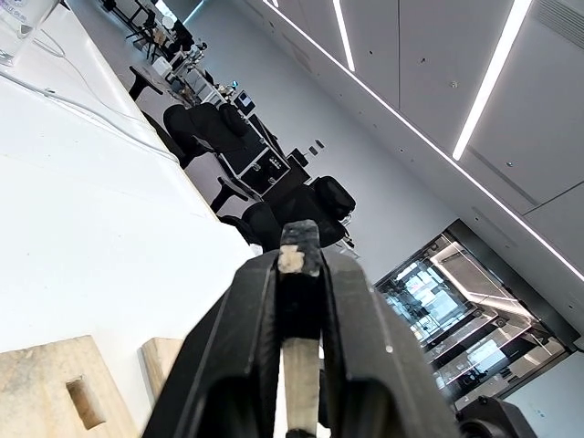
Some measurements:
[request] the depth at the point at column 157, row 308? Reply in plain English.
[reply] The point at column 157, row 308 sits 33 centimeters from the camera.
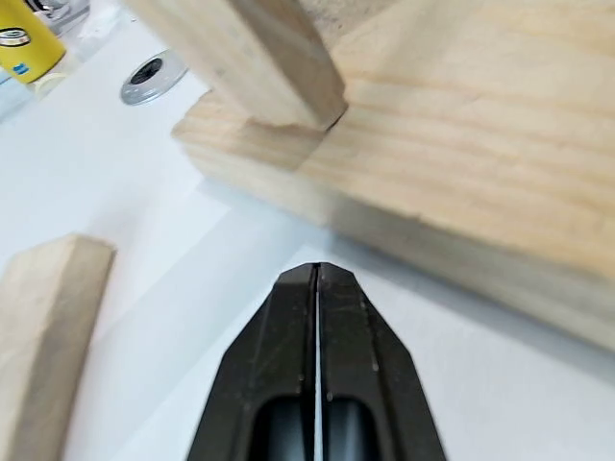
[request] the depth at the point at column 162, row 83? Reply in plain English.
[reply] The point at column 162, row 83 sits 20 centimeters from the camera.
